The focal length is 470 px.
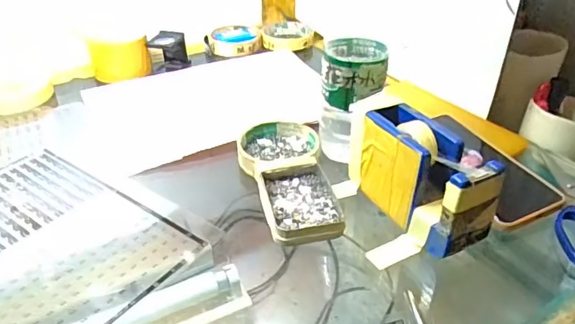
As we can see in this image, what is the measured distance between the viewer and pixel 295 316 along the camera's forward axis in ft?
1.763

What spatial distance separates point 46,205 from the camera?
1.404 feet

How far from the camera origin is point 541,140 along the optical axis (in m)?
0.520

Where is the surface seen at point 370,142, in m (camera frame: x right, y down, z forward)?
(0.072, -0.017, 0.408)

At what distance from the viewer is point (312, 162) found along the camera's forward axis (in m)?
0.454

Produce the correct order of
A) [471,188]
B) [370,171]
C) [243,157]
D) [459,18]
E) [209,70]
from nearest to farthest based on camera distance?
[471,188], [370,171], [243,157], [459,18], [209,70]

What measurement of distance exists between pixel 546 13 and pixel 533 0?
2.6 centimetres

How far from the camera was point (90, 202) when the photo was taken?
0.431 m

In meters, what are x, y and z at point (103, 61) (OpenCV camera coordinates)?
(-0.251, -0.136, 0.647)

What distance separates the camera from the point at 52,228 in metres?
0.404

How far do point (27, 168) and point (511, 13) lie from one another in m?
0.511

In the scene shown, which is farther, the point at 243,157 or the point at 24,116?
the point at 24,116

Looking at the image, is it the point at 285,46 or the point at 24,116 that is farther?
the point at 285,46

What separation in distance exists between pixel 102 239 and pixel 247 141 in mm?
183

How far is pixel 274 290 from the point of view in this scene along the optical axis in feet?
1.851

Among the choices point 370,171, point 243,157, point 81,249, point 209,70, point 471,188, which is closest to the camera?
point 471,188

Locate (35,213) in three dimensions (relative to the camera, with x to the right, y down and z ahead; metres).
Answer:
(-0.222, 0.046, 0.418)

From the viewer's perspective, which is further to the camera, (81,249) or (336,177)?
(336,177)

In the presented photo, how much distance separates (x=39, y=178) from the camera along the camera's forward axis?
0.464m

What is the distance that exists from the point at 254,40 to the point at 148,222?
0.409m

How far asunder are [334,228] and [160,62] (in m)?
0.434

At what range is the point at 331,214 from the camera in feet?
1.350

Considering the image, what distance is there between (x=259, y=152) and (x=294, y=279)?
17.8cm
